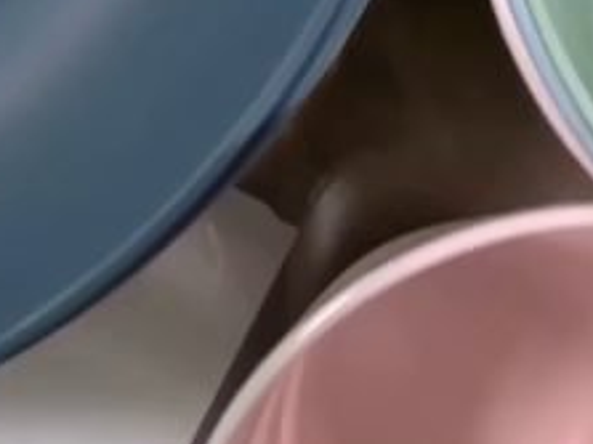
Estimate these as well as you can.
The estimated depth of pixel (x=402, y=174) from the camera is 6.3 in.
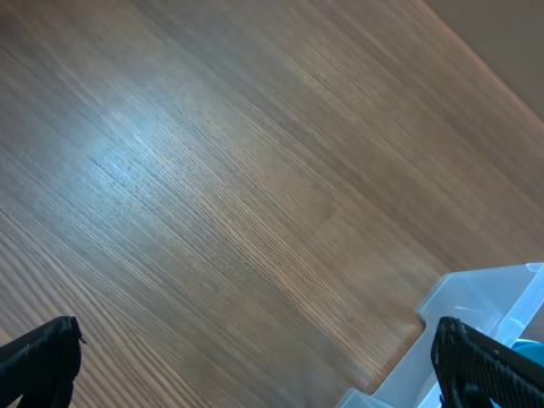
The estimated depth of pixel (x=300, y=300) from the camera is 14.4 in.
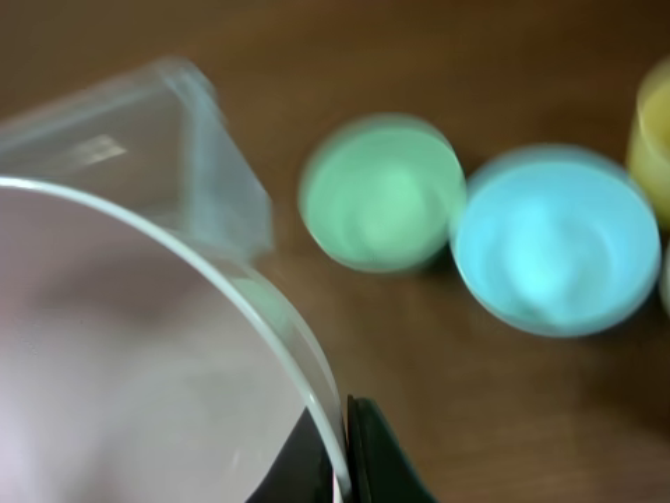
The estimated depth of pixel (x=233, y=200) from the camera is 13.4 in.
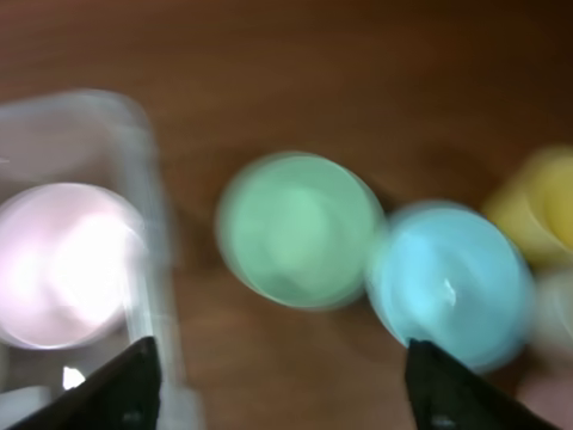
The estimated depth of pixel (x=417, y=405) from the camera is 3.5 in.
